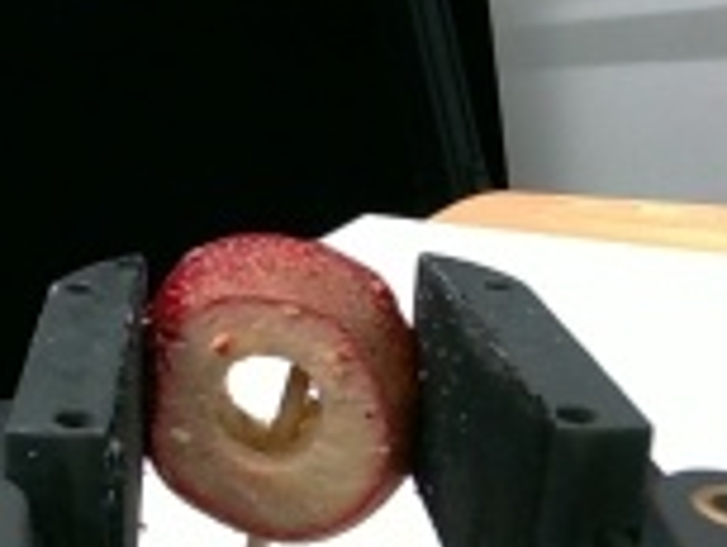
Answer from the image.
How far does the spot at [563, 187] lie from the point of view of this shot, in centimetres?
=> Close to 187.3 centimetres.
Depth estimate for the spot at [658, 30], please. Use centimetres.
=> 167.2 centimetres, roughly.
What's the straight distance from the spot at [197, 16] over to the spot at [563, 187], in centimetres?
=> Around 74.4 centimetres, point to point.
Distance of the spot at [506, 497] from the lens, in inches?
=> It's about 3.3 inches away.
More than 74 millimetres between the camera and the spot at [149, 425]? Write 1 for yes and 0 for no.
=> 1
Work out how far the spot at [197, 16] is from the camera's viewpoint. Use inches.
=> 57.2 inches.
